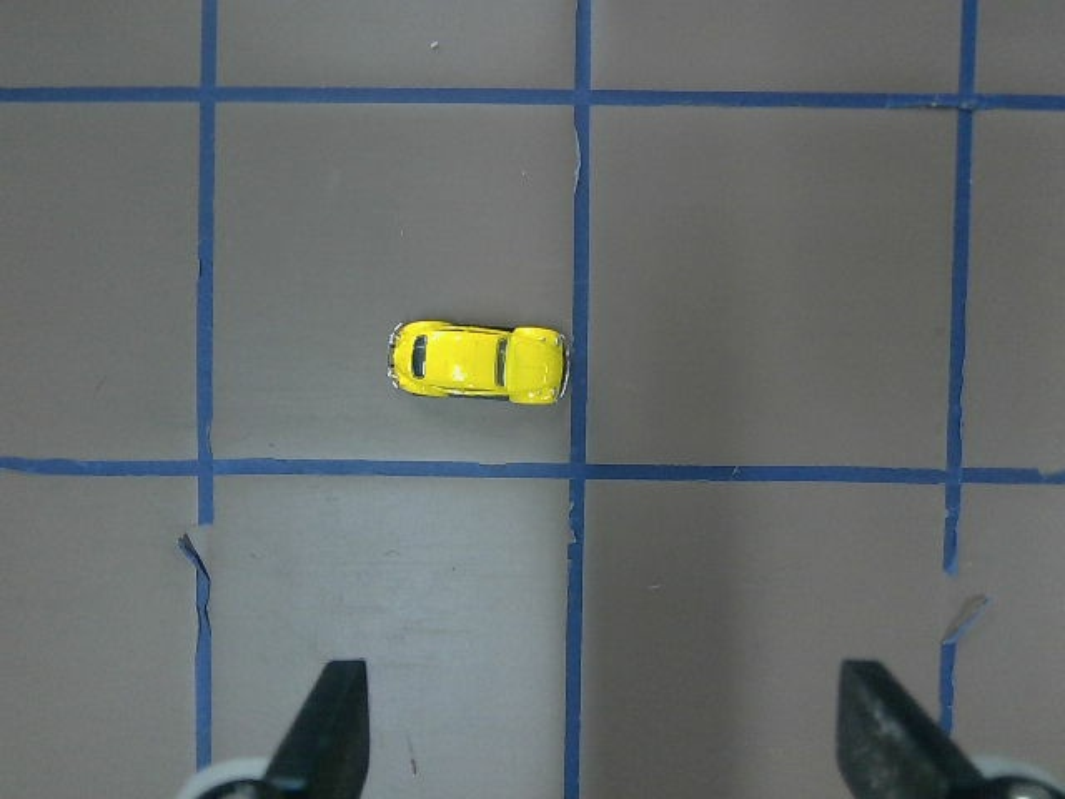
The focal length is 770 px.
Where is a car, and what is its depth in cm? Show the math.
Position in the image: (438, 358)
Edges: (388, 357), (567, 367)
Apparent size = sqrt((567 - 388)**2 + (367 - 357)**2) = 179 px
Actual size ~ 11.2 cm
Distance = focal length * actual size / apparent size = 770 * 11.2 / 179 = 48.2 cm
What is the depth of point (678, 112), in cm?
48.9
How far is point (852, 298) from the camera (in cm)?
49.0
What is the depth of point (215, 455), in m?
0.497
